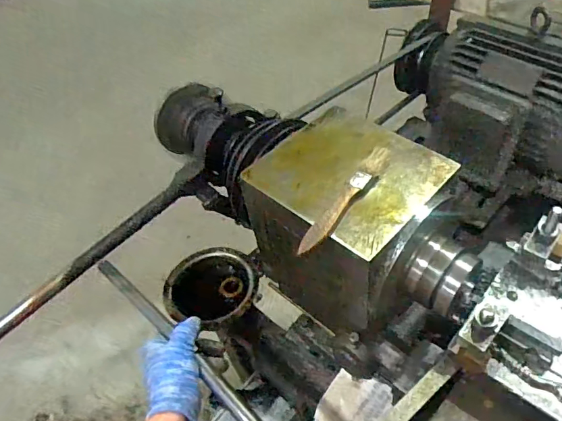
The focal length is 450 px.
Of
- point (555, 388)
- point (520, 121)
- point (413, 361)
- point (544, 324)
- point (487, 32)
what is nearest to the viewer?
point (555, 388)

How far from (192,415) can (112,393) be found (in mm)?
1023

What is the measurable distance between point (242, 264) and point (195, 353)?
21.4cm

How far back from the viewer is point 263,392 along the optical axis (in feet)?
2.207

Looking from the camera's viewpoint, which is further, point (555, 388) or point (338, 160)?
point (338, 160)

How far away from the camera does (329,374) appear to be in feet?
2.066

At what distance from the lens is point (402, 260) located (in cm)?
42.9

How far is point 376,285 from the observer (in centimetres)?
40.8

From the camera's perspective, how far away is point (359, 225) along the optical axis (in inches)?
16.05

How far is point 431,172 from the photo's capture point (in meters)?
0.444

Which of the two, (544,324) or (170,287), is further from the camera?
(170,287)

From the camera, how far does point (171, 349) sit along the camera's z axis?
49.3 centimetres

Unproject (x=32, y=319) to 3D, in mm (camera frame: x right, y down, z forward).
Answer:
(-628, 280, 1265)

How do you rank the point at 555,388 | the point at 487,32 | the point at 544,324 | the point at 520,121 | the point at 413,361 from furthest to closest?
the point at 487,32, the point at 520,121, the point at 413,361, the point at 544,324, the point at 555,388

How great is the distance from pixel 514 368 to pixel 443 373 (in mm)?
65

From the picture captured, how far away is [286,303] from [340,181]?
0.951 ft

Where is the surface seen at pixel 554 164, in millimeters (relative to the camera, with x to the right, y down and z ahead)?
(381, -64, 581)

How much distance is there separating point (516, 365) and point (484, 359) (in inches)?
1.15

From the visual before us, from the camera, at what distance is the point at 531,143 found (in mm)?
587

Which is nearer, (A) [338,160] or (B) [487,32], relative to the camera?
(A) [338,160]

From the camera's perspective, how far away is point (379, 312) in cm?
48.5

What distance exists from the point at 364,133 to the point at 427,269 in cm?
16.7

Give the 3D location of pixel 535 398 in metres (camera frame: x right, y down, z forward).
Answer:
(0.223, 0.166, 0.371)
